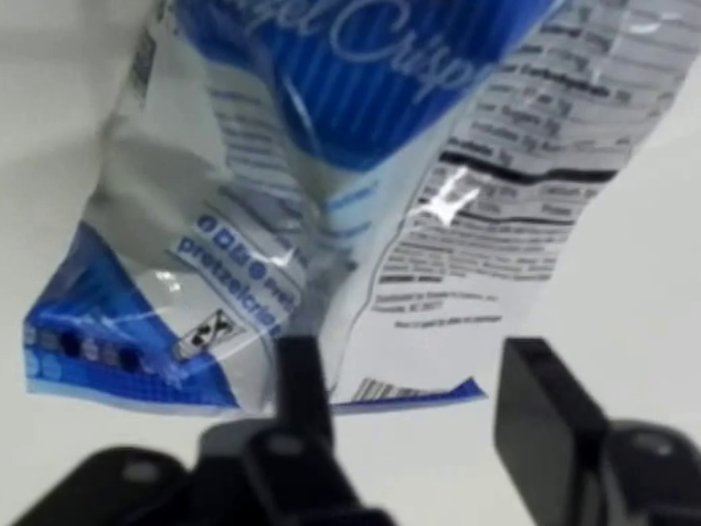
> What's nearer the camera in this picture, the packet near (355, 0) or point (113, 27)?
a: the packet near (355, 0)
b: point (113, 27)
a
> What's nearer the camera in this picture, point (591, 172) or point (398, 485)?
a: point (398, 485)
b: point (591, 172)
b
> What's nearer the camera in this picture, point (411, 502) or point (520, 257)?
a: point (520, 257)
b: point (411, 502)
a
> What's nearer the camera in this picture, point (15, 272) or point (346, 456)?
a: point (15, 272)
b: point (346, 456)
a
